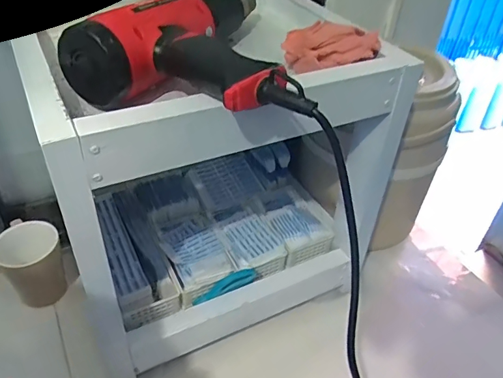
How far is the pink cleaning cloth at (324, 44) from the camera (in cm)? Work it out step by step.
Endpoints: (284, 52), (377, 33)
Physical size ≈ 9.8 cm
Size in the image = √((377 - 284)² + (52 - 33)²) = 95 px
Focal length ≈ 450 px
Distance from the camera = focal length · physical size / size in the image = 450 · 9.8 / 95 = 46.4 cm
